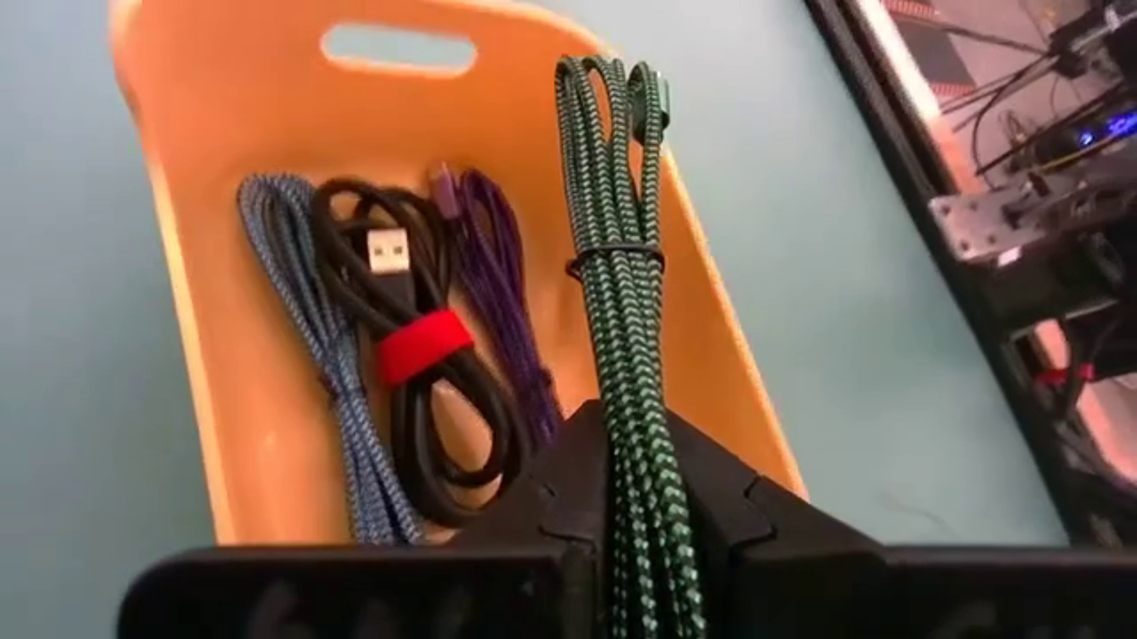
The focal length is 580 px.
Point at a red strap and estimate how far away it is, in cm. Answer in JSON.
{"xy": [420, 345], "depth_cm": 18.4}
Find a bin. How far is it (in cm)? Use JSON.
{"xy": [246, 103], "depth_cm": 16.9}
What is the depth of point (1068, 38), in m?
0.692
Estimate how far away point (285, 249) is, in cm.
19.1
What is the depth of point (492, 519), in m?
0.062
